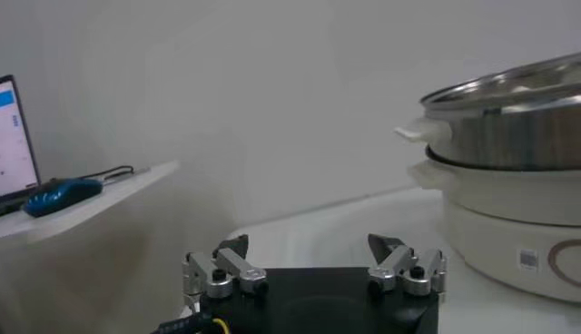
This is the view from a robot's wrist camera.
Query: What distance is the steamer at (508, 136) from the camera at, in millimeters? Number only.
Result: 274
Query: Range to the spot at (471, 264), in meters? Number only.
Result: 0.374
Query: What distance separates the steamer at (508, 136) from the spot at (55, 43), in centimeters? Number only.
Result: 88.9
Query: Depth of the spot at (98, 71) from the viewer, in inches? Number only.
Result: 27.1
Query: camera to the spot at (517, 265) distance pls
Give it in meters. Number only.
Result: 0.311
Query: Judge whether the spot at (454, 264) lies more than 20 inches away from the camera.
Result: No
